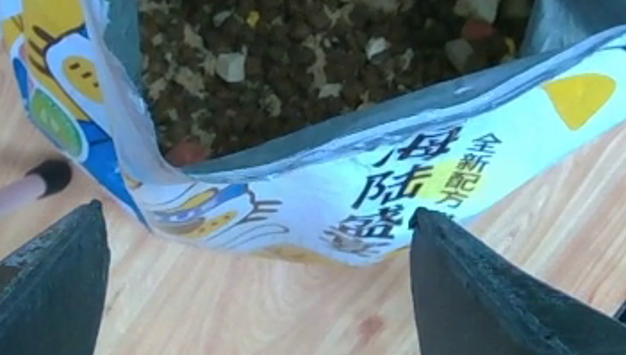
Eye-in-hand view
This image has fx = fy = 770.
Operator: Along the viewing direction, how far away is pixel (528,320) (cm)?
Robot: 9.4 cm
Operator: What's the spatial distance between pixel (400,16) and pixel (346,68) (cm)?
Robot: 3.2 cm
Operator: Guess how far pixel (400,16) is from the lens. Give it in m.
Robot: 0.330 m
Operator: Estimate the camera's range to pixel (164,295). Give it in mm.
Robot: 465 mm
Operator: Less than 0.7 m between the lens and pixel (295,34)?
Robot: yes
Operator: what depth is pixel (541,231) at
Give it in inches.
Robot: 18.5 in
